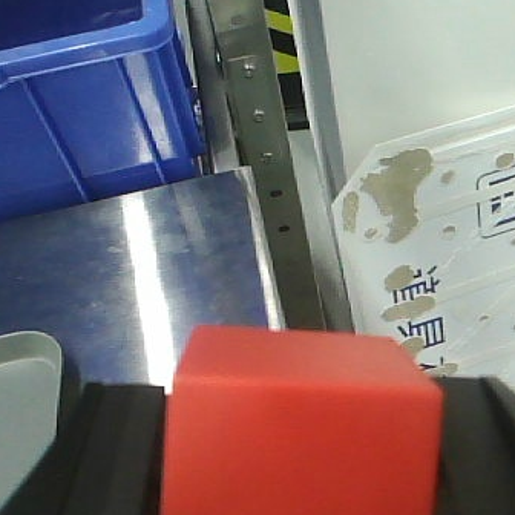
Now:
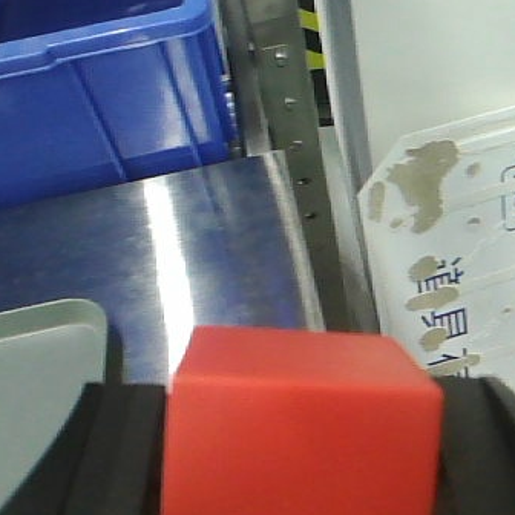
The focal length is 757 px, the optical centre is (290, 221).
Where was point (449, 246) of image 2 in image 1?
[425, 254]
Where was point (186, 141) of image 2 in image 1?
[149, 158]
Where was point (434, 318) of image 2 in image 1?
[411, 327]
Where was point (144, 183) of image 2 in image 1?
[106, 203]
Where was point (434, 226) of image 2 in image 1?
[409, 235]
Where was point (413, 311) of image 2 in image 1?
[389, 322]
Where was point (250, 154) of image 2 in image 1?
[217, 170]
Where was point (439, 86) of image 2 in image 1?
[411, 94]
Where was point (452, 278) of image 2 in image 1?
[429, 287]
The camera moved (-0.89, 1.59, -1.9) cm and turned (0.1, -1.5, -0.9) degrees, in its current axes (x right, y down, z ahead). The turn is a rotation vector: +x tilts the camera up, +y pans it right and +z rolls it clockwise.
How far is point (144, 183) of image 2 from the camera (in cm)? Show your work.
Match in image 1: (106, 203)
Lens distortion: small
With the camera's turn undone = (106, 203) rotated by (-0.1, 1.5, 0.9) degrees = (127, 202)
Parallax in y = 202 - 183 = 19 px
Pixels from centre = 202 - 221 = -19 px
Depth = (focal length × move down - pixels from centre × move ahead) / parallax = (757 × 1.59 - (-19) × (-1.9)) / 19 = (1203.63 - 36.1) / 19 = 1167.53 / 19 = 61.4 cm
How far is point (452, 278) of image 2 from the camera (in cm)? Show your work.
Match in image 1: (429, 287)
Lens distortion: small
With the camera's turn undone = (429, 287) rotated by (-0.1, 1.5, 0.9) degrees = (449, 291)
Parallax in y = 291 - 278 = 13 px
Pixels from centre = 291 - 221 = 70 px
Depth = (focal length × move down - pixels from centre × move ahead) / parallax = (757 × 1.59 - 70 × (-1.9)) / 13 = (1203.63 - (-133)) / 13 = 1336.63 / 13 = 102.8 cm
